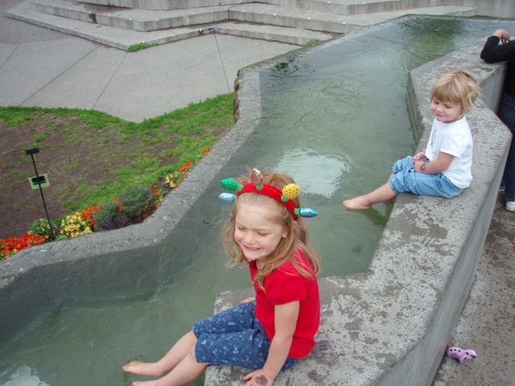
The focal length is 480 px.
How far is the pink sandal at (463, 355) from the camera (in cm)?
312.1
